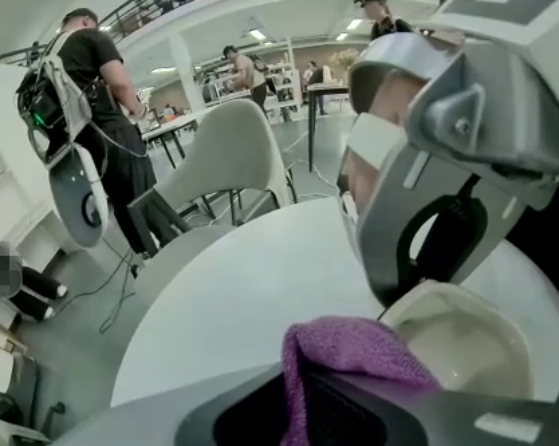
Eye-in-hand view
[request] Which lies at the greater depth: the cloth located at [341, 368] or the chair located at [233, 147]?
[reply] chair
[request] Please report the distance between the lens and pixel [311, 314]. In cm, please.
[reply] 16.3
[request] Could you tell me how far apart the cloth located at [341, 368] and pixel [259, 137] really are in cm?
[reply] 60.6
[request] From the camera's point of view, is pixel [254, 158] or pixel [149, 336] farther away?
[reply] pixel [254, 158]
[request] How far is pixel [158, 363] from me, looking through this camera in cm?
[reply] 14.6
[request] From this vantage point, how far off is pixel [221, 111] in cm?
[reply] 60.9
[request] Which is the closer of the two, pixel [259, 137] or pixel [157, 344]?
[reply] pixel [157, 344]
